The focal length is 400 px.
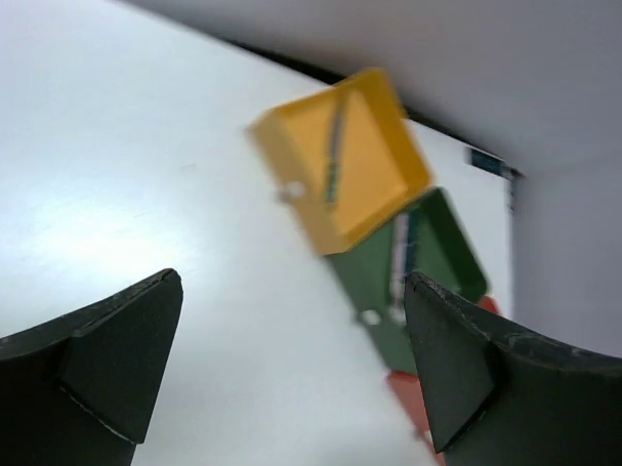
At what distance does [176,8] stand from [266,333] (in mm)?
399

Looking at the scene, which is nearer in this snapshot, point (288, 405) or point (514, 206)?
point (288, 405)

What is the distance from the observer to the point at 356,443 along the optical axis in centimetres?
51.3

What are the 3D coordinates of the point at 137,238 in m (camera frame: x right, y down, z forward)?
(-0.180, 0.005, 0.414)

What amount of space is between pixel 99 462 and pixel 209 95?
1.457 feet

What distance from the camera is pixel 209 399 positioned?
0.43 meters

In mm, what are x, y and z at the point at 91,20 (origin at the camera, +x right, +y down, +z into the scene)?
(-232, -224, 418)

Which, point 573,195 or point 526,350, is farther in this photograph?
point 573,195

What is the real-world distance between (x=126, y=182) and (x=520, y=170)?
702 millimetres

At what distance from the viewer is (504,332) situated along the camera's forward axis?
0.09 meters

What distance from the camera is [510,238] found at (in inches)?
29.06

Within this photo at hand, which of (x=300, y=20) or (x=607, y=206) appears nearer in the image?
(x=300, y=20)

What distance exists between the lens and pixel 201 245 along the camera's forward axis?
1.464 ft

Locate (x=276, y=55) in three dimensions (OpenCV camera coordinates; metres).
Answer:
(-0.048, -0.245, 0.554)

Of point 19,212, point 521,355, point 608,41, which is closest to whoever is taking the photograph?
point 521,355

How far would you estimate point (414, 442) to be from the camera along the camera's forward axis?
560 millimetres

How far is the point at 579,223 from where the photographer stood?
72.2 cm

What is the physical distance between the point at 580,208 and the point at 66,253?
31.62 inches

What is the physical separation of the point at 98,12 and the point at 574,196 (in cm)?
79.6

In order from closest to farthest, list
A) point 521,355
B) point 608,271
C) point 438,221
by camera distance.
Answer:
point 521,355 → point 438,221 → point 608,271

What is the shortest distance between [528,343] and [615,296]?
73.4cm

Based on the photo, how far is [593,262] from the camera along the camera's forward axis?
0.69 meters

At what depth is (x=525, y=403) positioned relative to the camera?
6.6 centimetres
